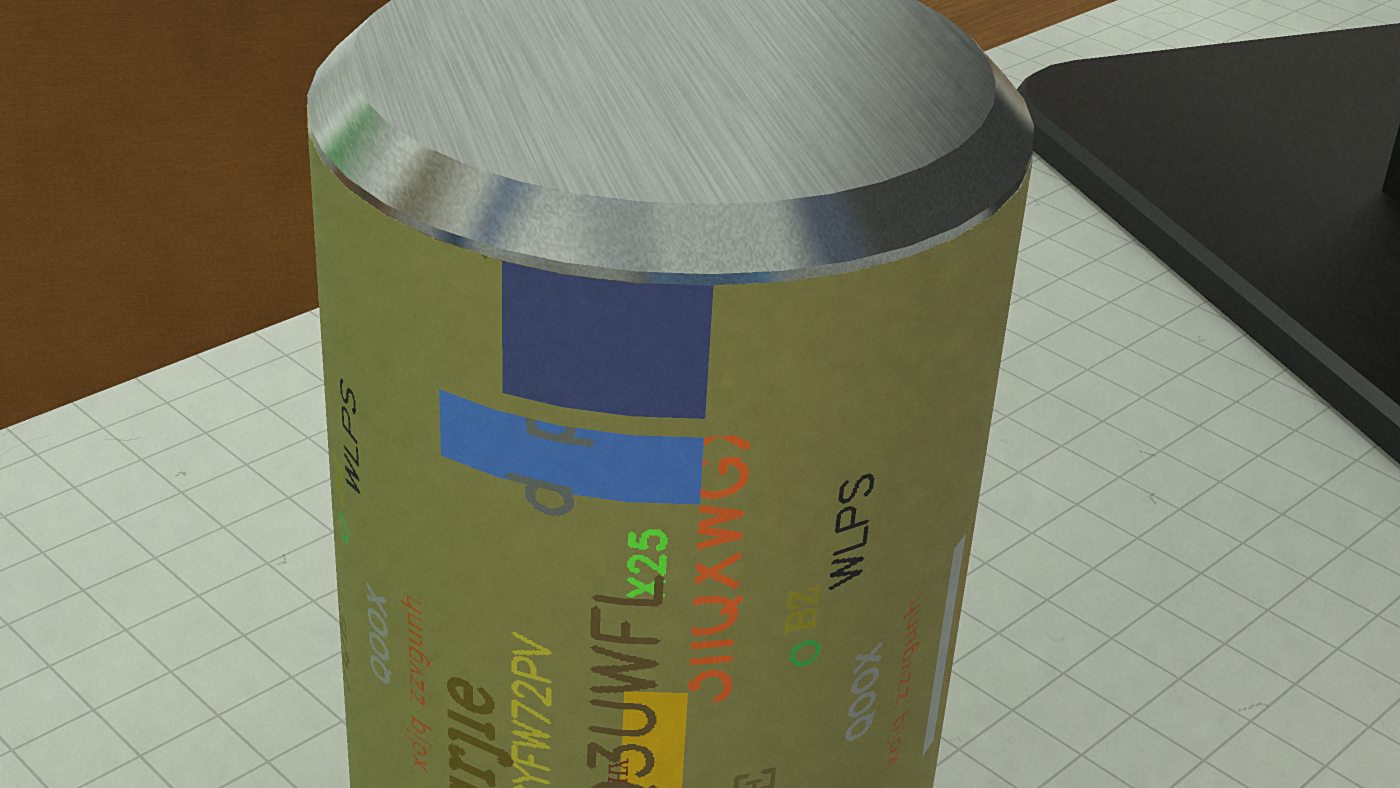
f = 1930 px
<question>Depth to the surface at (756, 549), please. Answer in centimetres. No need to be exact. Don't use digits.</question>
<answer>Seventeen centimetres.</answer>
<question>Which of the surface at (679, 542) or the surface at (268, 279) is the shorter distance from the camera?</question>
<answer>The surface at (679, 542).</answer>
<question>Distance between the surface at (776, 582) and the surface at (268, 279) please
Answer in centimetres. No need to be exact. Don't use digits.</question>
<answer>One hundred fifteen centimetres.</answer>
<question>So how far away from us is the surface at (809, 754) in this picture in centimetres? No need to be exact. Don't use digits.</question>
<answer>Eighteen centimetres.</answer>
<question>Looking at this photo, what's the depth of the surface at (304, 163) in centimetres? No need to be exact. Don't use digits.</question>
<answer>One hundred twenty-four centimetres.</answer>
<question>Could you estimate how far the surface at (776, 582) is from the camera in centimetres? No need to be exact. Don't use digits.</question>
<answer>Seventeen centimetres.</answer>
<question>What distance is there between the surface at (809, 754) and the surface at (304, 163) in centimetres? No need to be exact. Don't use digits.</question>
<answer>One hundred ten centimetres.</answer>
